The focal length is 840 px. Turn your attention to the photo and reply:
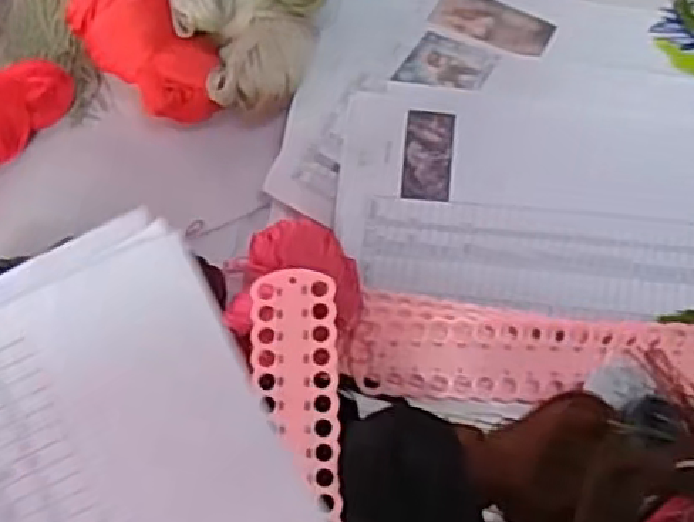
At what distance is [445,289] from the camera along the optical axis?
623 millimetres

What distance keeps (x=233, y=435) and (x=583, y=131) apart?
1.349 feet

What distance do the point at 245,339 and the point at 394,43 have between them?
27.8 cm

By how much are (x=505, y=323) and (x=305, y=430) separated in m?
0.167

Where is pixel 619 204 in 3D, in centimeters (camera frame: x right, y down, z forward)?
(19.0, -4.0, 64.1)

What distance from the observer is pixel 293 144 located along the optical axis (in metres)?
0.640

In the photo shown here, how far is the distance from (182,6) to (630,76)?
0.346 m

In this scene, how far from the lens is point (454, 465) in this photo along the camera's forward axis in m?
0.527

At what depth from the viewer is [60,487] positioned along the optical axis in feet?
1.118

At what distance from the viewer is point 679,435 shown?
1.911ft

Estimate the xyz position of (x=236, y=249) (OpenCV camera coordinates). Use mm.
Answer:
(-89, -9, 654)

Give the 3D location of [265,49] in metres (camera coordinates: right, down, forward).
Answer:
(-0.065, -0.161, 0.637)

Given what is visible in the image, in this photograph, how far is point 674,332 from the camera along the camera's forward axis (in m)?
0.614

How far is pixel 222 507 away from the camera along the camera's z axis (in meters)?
0.352

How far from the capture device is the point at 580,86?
67.9 centimetres

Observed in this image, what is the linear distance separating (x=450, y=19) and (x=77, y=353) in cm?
47.8

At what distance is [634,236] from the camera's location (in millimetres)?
634

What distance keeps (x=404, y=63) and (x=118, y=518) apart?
452 millimetres
